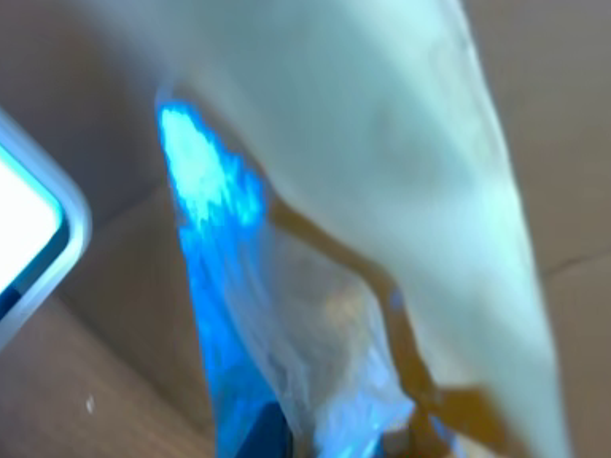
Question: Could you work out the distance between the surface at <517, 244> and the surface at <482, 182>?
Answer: 4.1 centimeters.

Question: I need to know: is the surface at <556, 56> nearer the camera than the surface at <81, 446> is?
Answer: Yes.

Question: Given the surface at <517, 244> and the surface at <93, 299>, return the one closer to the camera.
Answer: The surface at <517, 244>.

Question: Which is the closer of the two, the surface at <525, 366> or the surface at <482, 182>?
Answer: The surface at <482, 182>.

